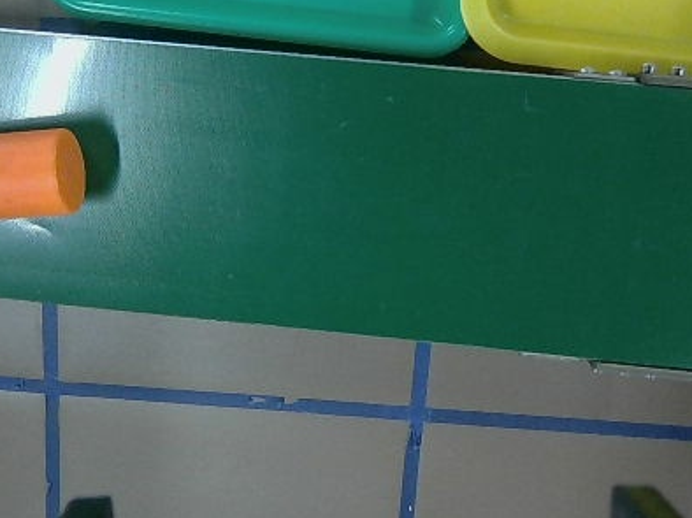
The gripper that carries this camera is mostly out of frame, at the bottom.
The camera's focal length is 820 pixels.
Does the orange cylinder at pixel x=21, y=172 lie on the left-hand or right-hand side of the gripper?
left
